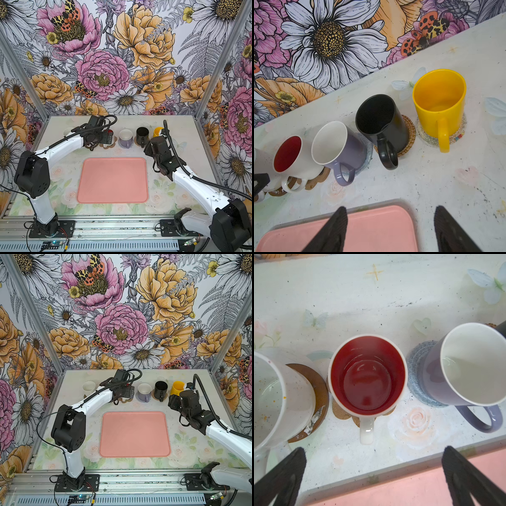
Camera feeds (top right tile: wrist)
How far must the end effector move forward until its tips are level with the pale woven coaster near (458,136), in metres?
0.185 m
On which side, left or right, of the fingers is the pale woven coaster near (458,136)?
right
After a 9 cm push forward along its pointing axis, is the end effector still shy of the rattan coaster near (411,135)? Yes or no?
yes
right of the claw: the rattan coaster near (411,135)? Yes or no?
yes
